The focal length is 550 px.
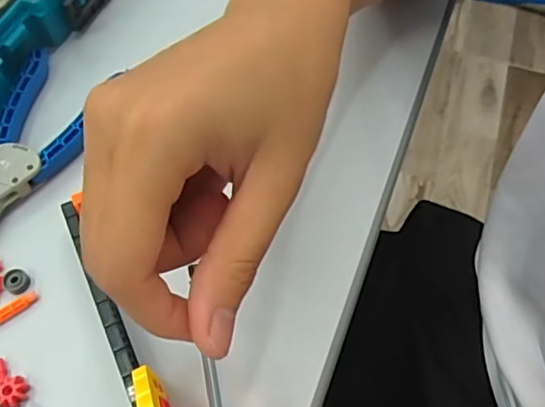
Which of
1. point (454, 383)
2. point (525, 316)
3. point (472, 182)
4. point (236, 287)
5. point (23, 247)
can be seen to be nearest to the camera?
point (236, 287)

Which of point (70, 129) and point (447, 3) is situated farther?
point (447, 3)

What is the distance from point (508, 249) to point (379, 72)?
0.472 ft

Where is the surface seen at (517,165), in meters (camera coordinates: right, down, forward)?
(0.149, -0.023, 0.330)

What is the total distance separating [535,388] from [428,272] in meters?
0.132

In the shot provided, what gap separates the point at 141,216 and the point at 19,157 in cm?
19.3

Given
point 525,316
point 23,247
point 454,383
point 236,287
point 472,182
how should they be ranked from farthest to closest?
point 472,182, point 454,383, point 525,316, point 23,247, point 236,287

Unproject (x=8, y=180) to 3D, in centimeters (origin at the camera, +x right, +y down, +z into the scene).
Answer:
(-14.6, -1.3, 31.0)

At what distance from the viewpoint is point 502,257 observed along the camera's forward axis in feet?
1.200

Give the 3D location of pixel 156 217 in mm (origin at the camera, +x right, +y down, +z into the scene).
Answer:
(-33, 4, 160)

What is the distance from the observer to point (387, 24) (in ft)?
1.254

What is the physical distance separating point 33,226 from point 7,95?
8.5 cm

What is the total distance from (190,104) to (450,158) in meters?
0.985

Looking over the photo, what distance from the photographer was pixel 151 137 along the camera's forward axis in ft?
0.503

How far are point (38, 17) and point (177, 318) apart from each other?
0.253 metres

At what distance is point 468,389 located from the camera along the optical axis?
16.76 inches

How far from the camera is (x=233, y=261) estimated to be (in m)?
0.180

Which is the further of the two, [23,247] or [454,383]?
[454,383]

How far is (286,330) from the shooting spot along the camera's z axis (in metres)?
0.289

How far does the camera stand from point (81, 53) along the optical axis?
0.375 meters

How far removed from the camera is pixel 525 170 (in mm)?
328

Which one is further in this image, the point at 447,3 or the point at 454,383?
the point at 454,383

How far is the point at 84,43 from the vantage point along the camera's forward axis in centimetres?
37.7
